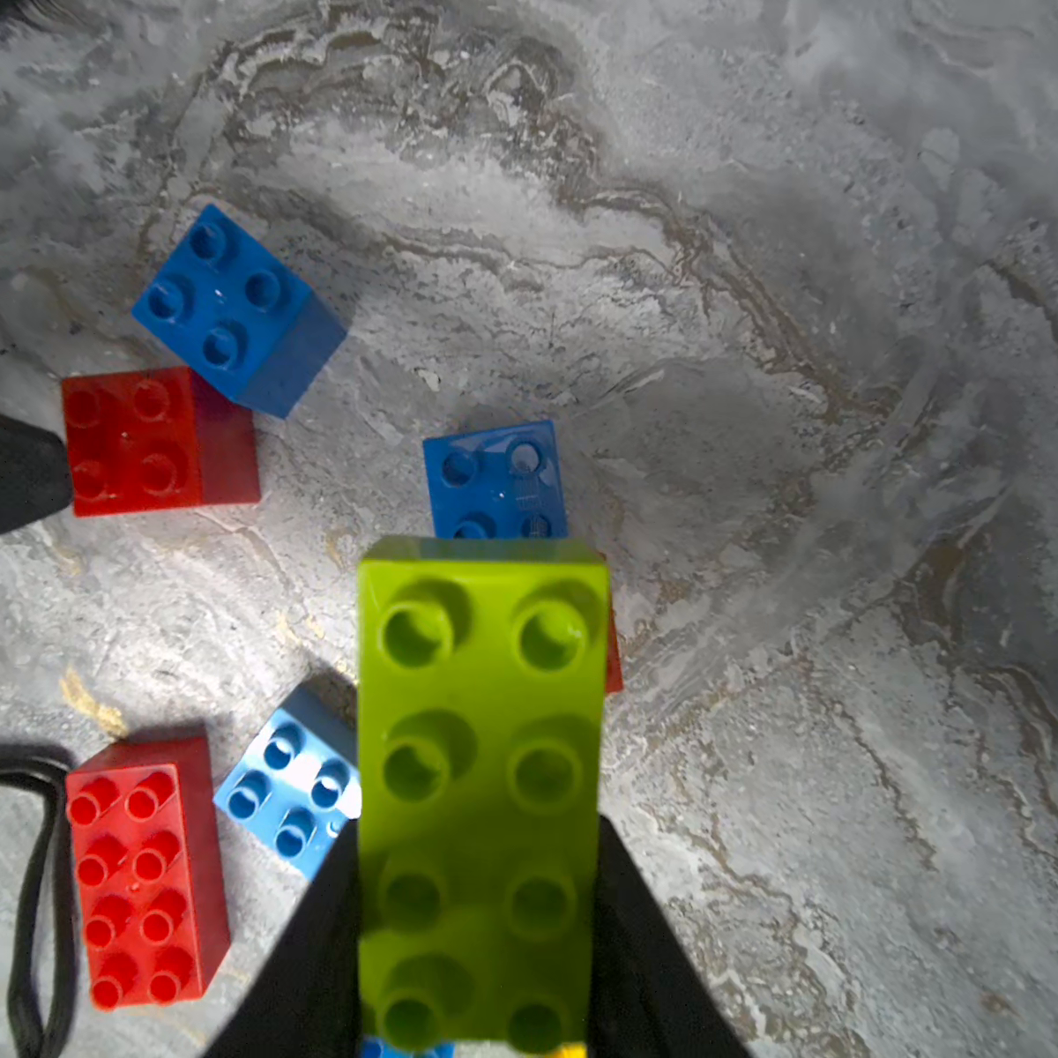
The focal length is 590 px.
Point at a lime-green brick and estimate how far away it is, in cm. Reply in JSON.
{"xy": [483, 619], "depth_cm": 7.4}
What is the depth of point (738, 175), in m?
0.18
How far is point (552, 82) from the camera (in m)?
0.17
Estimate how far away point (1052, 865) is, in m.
0.18
